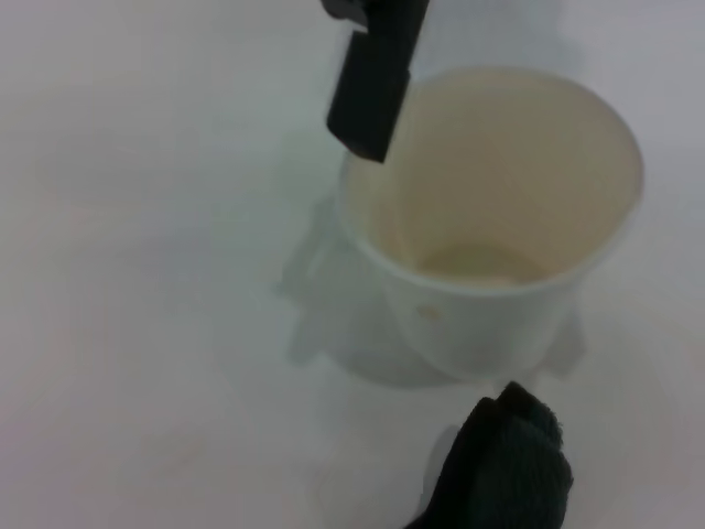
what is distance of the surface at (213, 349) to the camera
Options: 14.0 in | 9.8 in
9.8 in
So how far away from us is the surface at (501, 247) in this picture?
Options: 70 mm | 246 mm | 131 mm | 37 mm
246 mm
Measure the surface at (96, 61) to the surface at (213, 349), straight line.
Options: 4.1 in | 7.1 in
7.1 in
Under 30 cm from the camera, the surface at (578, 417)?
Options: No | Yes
Yes
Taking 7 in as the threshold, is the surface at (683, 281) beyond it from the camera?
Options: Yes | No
Yes
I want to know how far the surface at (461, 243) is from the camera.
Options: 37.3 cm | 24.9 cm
24.9 cm
